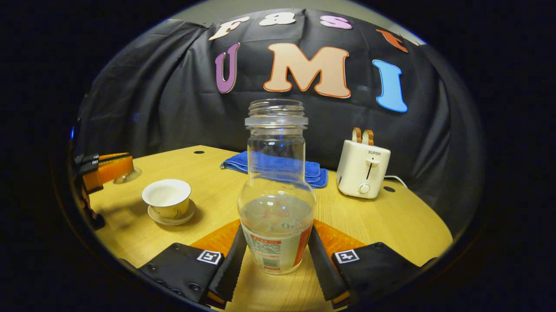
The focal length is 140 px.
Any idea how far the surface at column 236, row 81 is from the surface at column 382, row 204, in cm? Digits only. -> 82.3
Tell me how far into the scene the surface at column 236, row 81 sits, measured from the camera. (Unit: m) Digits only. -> 0.565
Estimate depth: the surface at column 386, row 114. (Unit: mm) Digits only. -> 416
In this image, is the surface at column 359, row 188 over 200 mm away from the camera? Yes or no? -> Yes.
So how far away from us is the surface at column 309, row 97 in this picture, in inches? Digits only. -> 19.6
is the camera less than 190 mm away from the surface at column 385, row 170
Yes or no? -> No.
